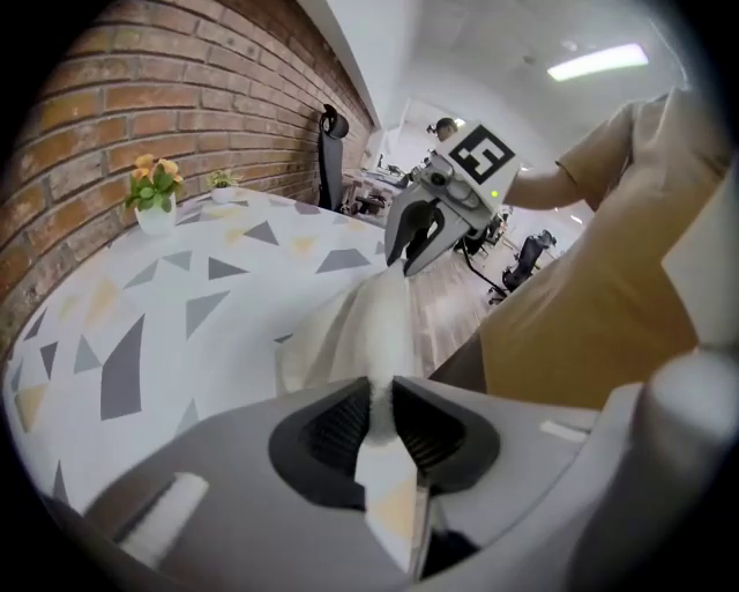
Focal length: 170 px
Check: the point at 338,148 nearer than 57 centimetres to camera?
no
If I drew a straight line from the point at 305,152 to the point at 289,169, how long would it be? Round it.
17 centimetres
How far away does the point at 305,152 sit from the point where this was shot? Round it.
76 centimetres
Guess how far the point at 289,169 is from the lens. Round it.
71 centimetres
